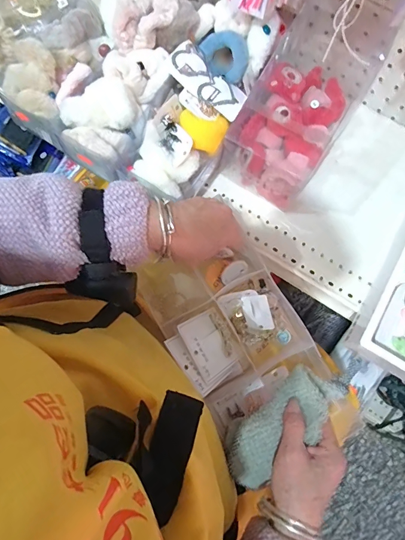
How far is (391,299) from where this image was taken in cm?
47.7

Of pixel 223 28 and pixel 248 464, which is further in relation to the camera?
pixel 223 28

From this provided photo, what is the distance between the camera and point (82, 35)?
483 millimetres

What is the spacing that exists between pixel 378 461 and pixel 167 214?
102.6 centimetres

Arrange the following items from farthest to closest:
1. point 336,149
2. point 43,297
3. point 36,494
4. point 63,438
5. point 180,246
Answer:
point 336,149 > point 43,297 > point 180,246 > point 63,438 > point 36,494

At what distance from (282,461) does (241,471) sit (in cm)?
5.8

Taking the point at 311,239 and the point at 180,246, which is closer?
the point at 180,246

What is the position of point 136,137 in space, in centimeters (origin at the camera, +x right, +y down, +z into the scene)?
(-9.1, -18.3, 49.4)

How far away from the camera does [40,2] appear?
21.54 inches

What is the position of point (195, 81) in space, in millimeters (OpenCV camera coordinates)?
(-8, -238, 450)

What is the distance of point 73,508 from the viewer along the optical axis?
5.98 inches

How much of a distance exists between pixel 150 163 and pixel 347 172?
0.974 feet

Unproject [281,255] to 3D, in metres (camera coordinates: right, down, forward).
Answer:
(0.112, -0.020, 0.504)

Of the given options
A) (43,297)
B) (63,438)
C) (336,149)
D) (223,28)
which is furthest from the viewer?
(336,149)

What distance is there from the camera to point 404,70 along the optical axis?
483mm

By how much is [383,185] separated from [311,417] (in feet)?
1.17

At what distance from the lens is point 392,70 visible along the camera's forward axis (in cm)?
49.4

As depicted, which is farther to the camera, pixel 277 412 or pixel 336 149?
pixel 336 149

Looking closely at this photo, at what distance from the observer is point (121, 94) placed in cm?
45.1

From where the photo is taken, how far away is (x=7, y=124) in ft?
2.80

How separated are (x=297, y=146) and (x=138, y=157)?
0.733 ft

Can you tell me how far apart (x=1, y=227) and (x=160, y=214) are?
0.14 metres

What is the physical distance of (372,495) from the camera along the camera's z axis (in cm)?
99.0
